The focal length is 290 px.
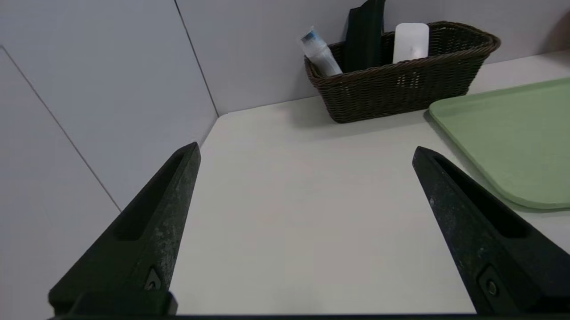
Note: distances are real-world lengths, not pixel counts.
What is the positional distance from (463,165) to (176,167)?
1.215 feet

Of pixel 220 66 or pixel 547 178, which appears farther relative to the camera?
pixel 220 66

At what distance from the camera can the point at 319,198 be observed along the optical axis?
0.370 m

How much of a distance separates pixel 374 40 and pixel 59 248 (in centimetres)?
54.2

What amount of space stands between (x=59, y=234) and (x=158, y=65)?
0.313 m

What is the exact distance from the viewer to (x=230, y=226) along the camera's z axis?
0.364m

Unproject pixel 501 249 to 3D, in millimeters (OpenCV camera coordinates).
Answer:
(55, 22, 72)

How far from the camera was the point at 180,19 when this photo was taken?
22.86 inches

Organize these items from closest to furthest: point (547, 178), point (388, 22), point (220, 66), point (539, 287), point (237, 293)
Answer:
point (539, 287)
point (237, 293)
point (547, 178)
point (388, 22)
point (220, 66)

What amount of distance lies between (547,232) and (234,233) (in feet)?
1.044

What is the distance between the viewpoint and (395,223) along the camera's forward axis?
1.015 feet

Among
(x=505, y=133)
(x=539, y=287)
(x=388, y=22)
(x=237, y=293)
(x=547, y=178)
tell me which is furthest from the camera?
(x=388, y=22)

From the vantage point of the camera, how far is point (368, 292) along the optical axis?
25.2cm

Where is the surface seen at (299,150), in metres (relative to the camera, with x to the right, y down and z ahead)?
(0.026, -0.020, 0.485)

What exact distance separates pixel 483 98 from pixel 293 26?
37.8cm

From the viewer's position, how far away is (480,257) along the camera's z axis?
80 millimetres

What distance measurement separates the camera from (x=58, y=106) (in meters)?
0.283

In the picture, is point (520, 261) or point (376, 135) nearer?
point (520, 261)

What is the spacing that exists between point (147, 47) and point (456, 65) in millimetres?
482

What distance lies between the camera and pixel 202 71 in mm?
652

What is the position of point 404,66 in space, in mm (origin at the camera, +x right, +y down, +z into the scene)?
(180, -143, 429)

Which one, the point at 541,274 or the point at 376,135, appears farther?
the point at 376,135

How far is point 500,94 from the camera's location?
476 mm
